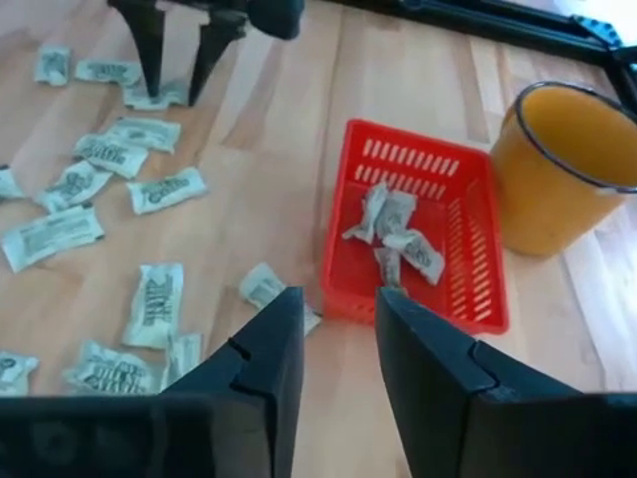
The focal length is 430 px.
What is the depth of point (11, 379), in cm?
23.3
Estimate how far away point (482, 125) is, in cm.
44.3
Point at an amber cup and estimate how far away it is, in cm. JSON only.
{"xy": [595, 163], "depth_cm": 34.5}
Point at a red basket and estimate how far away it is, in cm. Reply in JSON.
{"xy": [430, 167], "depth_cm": 34.3}
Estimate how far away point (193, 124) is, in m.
0.373
